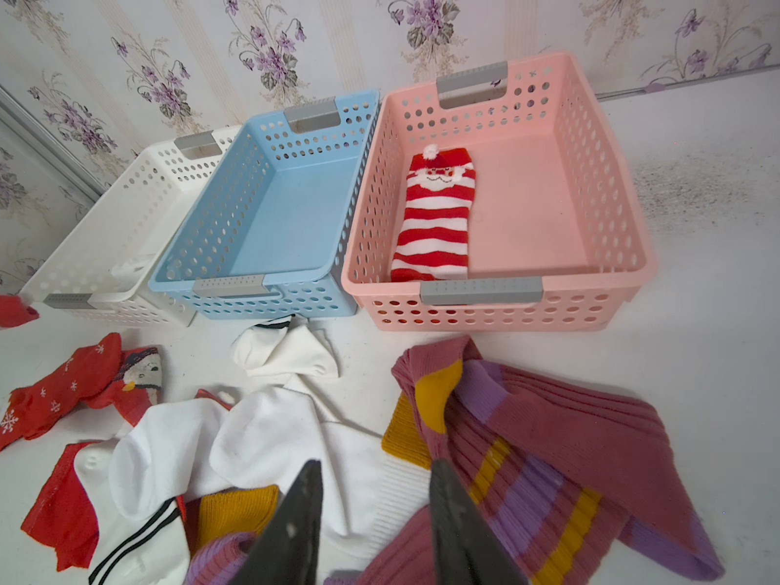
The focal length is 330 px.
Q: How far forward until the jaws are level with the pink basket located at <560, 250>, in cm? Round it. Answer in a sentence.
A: Along the tool axis, the pink basket located at <560, 250> sits beyond the tool tip by 24 centimeters.
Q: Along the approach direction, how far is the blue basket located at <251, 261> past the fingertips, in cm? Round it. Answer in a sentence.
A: The along-axis distance from the fingertips to the blue basket located at <251, 261> works out to 34 centimeters.
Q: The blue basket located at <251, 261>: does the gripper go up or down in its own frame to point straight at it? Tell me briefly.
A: Shift down.
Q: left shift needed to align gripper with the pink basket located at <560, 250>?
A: No.
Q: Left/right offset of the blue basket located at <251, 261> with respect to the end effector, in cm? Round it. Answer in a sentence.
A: Taken left-right from the claw, the blue basket located at <251, 261> is located 16 centimeters left.
